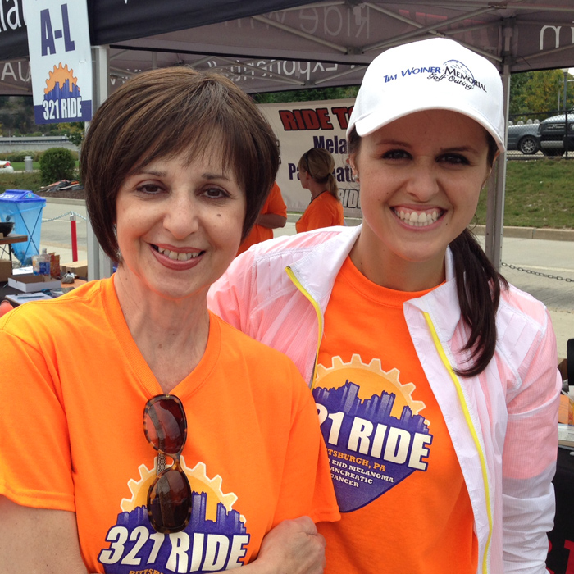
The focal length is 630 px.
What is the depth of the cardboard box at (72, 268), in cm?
532.0
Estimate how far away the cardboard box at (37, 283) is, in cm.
471.9
